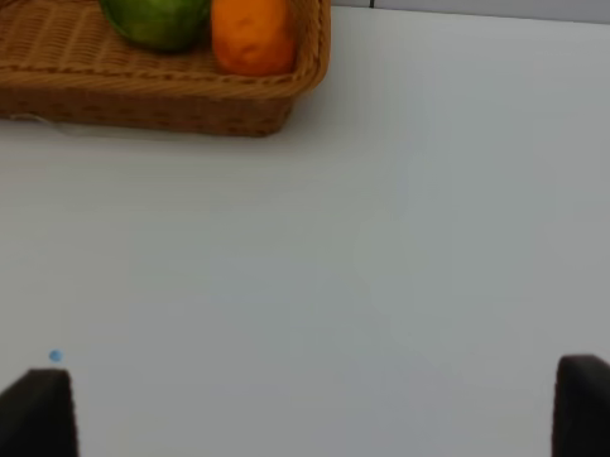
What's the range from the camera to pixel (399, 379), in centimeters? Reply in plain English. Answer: In this image, the depth of pixel (399, 379) is roughly 43 centimeters.
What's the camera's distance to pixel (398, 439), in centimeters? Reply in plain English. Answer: Pixel (398, 439) appears at a camera distance of 40 centimeters.
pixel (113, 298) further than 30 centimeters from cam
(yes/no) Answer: Yes
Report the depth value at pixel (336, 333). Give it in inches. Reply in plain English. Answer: From where the picture was taken, pixel (336, 333) is about 17 inches away.
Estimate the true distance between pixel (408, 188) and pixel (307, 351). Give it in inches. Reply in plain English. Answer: Measured point to point, pixel (408, 188) and pixel (307, 351) are 6 inches apart.
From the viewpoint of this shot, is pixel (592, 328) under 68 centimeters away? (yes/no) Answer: Yes
